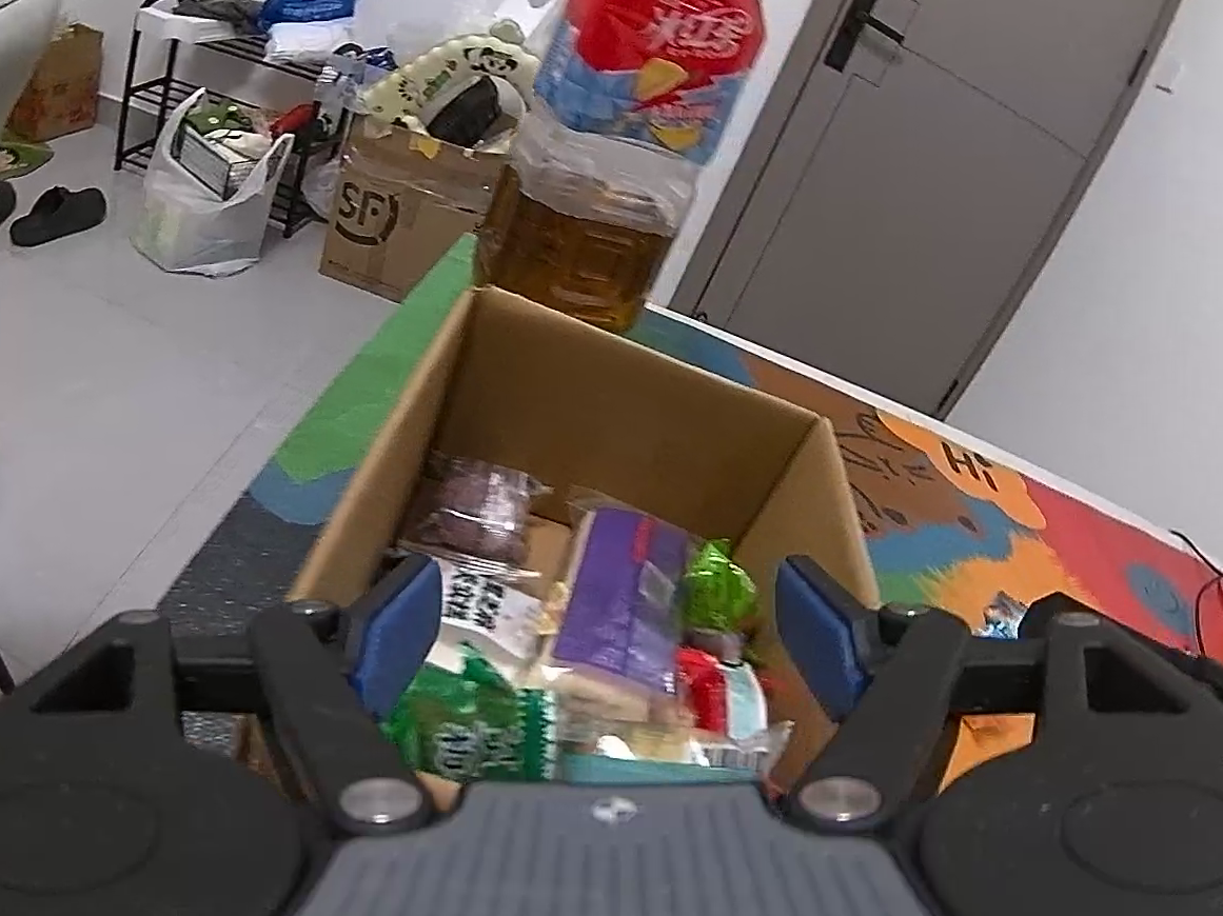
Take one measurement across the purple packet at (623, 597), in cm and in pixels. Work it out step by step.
Physical size ~ 3.8 cm
Opposite edges: (570, 585), (676, 610)
Apparent size = sqrt((676 - 570)**2 + (610 - 585)**2) = 109 px
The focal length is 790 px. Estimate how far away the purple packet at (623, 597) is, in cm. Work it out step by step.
Depth = focal length * physical size / apparent size = 790 * 3.8 / 109 = 27.5 cm
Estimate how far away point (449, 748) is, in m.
0.179
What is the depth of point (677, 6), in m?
0.373
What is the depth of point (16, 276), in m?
1.337
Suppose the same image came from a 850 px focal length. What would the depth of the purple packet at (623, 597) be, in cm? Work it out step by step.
Depth = focal length * physical size / apparent size = 850 * 3.8 / 109 = 29.6 cm
